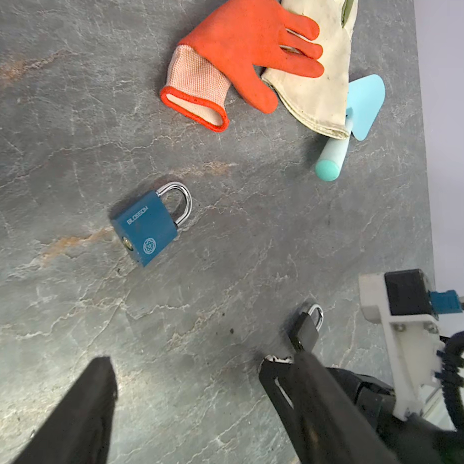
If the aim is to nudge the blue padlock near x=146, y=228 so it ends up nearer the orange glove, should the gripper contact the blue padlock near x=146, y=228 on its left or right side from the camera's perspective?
Left.
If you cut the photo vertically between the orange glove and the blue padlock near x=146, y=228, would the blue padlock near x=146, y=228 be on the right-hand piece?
No.
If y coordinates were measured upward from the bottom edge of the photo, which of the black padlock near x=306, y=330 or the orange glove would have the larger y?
The orange glove.
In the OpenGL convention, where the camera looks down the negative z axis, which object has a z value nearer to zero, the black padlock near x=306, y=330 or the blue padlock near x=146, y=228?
The blue padlock.
